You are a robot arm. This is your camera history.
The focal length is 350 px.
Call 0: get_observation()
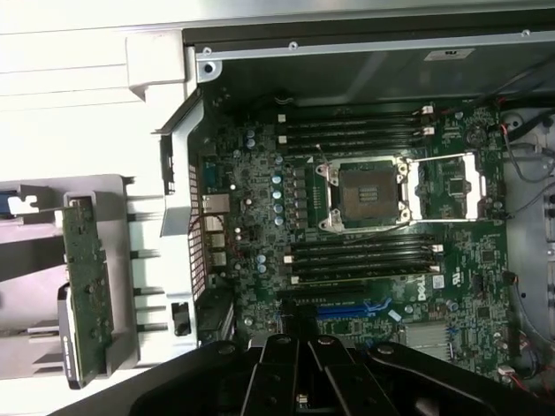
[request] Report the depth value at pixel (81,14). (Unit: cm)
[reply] About 36 centimetres.
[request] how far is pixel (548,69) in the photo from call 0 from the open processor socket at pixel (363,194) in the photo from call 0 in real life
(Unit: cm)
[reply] About 18 centimetres, straight-line.
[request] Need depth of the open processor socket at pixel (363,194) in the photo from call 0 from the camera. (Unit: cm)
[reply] Around 35 centimetres.
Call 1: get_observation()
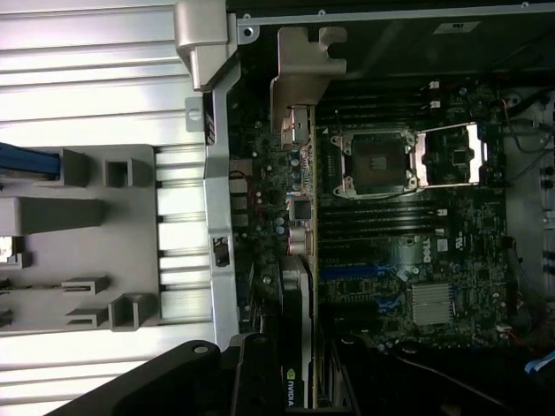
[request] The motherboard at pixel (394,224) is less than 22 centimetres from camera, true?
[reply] No
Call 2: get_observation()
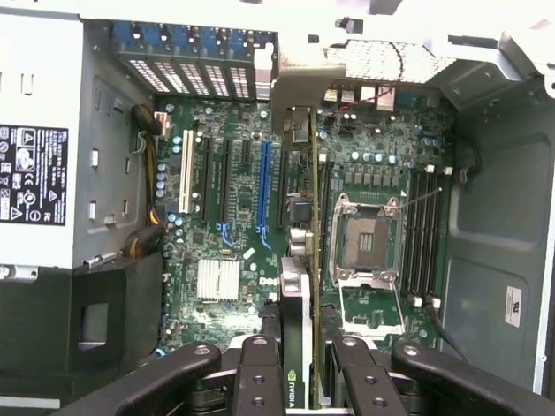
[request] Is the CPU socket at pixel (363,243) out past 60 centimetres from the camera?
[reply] No
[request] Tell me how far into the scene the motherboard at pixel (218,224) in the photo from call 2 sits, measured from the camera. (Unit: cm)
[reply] The motherboard at pixel (218,224) in the photo from call 2 sits about 37 centimetres away.
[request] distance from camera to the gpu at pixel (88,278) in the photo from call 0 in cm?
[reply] I'd say 31 centimetres.
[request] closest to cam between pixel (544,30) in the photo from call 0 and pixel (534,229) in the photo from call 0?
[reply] Should be pixel (544,30) in the photo from call 0.
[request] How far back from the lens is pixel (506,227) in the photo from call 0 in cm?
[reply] 36 centimetres.
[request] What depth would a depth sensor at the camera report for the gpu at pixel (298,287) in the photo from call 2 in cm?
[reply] 14 centimetres.
